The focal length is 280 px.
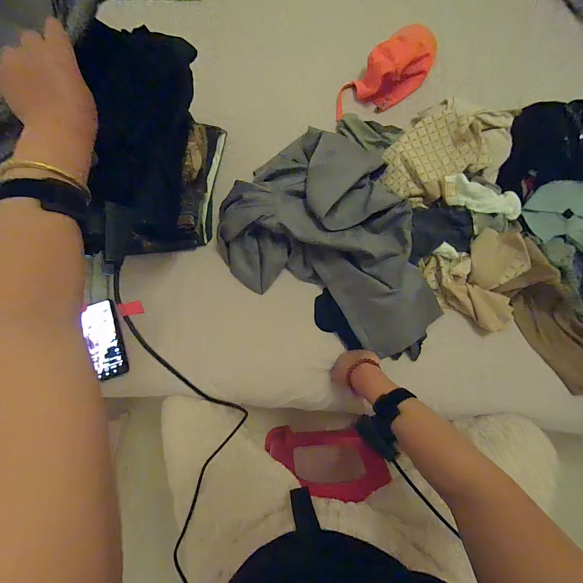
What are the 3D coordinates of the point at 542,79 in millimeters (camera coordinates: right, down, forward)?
(805, -678, 883)

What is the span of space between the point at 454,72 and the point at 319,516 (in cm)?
150.0

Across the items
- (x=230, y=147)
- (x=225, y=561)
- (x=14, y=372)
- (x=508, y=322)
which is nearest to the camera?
(x=14, y=372)

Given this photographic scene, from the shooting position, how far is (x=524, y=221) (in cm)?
58.1

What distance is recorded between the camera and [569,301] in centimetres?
54.3

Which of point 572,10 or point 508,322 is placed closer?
point 508,322

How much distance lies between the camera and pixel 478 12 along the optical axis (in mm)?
927

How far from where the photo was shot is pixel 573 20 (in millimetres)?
749

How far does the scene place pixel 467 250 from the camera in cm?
56.5

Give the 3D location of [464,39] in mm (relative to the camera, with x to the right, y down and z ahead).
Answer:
(629, -917, 1003)

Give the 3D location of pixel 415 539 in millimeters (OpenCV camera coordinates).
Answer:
(186, 370, 415)

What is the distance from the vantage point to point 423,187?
1.918 feet

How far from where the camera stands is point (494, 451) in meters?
0.481

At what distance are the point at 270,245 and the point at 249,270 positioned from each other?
70 mm

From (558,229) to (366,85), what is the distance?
53.1 cm

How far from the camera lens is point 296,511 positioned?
16.06 inches

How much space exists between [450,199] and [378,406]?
445 millimetres

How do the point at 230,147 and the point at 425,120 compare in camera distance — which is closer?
the point at 425,120

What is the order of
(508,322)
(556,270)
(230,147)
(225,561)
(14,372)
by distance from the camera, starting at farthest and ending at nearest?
(230,147)
(508,322)
(556,270)
(225,561)
(14,372)

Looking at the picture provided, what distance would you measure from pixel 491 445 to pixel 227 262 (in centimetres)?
60.4

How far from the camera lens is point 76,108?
0.936ft

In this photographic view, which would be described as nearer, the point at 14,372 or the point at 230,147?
the point at 14,372

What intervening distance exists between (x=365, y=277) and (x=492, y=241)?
0.868 feet
